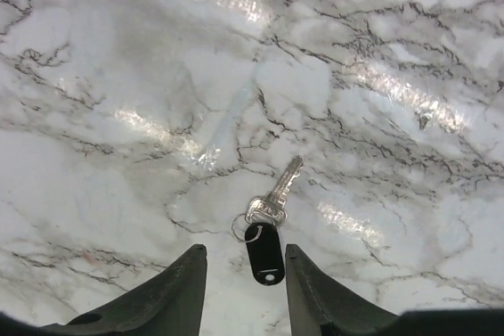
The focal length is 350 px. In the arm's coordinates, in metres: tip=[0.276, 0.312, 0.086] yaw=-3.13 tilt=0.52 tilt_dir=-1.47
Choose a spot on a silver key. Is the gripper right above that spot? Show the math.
Silver key: at (265, 208)
Going straight down, the gripper lands at: (255, 196)
Gap right in the image ≈ 0.006 m
Gap up in the image ≈ -0.009 m
Image right, in the arm's axes = (cos(yaw), sin(yaw)) = (cos(-3.13), sin(-3.13)) = (-1.000, -0.012)
Image up, in the arm's axes = (-sin(yaw), cos(yaw)) = (0.012, -1.000)
Move = gap right × image right + gap up × image up = 0.006 × (-1.000, -0.012) + (-0.009) × (0.012, -1.000) = (-0.006, 0.009) m
New position = tip + move = (0.276, 0.312) + (-0.006, 0.009) = (0.270, 0.321) m
Distance to move = √((-0.006)² + 0.009²) = 0.011 m
Lined up (within 0.02 m)? 0.011 < 0.02, so yes
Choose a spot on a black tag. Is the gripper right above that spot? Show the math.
Black tag: at (265, 249)
Going straight down, the gripper lands at: (255, 196)
Gap right in the image ≈ 0.007 m
Gap up in the image ≈ -0.036 m
Image right, in the arm's axes = (cos(yaw), sin(yaw)) = (cos(-3.13), sin(-3.13)) = (-1.000, -0.012)
Image up, in the arm's axes = (-sin(yaw), cos(yaw)) = (0.012, -1.000)
Move = gap right × image right + gap up × image up = 0.007 × (-1.000, -0.012) + (-0.036) × (0.012, -1.000) = (-0.007, 0.036) m
New position = tip + move = (0.276, 0.312) + (-0.007, 0.036) = (0.269, 0.348) m
Distance to move = √((-0.007)² + 0.036²) = 0.037 m
Lined up (within 0.02 m)? 0.037 ≥ 0.02, so no
